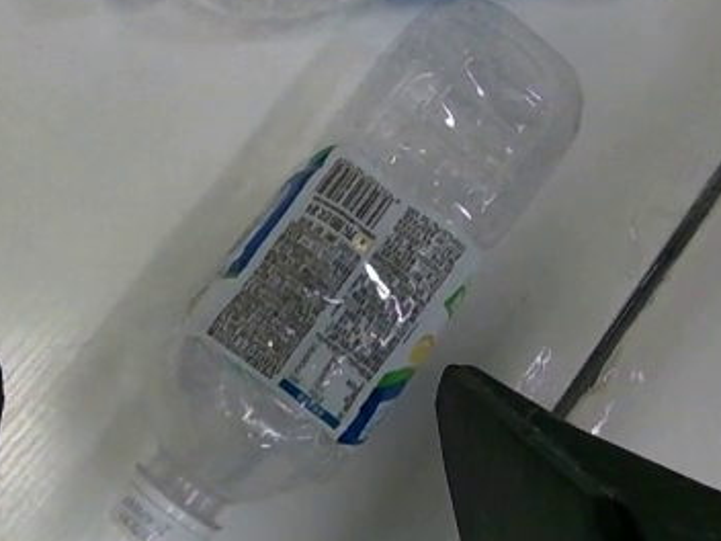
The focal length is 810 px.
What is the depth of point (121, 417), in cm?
27.9
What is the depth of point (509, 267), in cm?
30.1
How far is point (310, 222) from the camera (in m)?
0.230
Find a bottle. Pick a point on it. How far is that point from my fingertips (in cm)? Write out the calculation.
Where the fingertips would meet: pixel (215, 378), depth ≈ 14.9 cm
Bottle: pixel (326, 306), depth ≈ 22.6 cm
Ahead = object depth - fingertip depth = 22.6 - 14.9 = 7.7 cm
Right of the fingertips ≈ 2.8 cm
Down from the fingertips ≈ -1.2 cm
Straight-line distance = √(ahead² + right² + down²) = √(7.7² + 2.8² + (-1.2)²) = 8.3 cm
